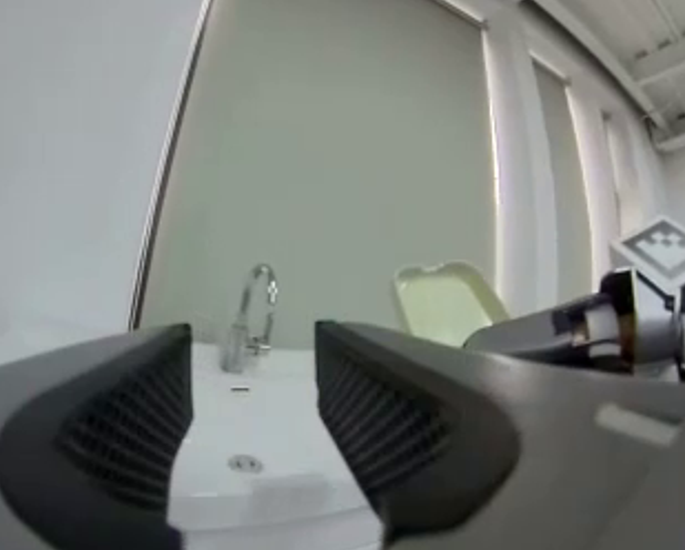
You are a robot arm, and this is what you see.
Q: From the camera, how far is pixel 468,222? Reply in plain English.
A: Pixel 468,222 appears at a camera distance of 1.502 metres.
Q: Estimate the distance between the camera and pixel 326,273. Reply in plain English.
A: From the lens, pixel 326,273 is about 1.125 metres away.
Q: From the camera, how far is the sink at 249,469? Reply in plain English.
A: The estimated depth of the sink at 249,469 from the camera is 0.399 metres.
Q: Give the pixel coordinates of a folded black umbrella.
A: This photo doesn't show any folded black umbrella.
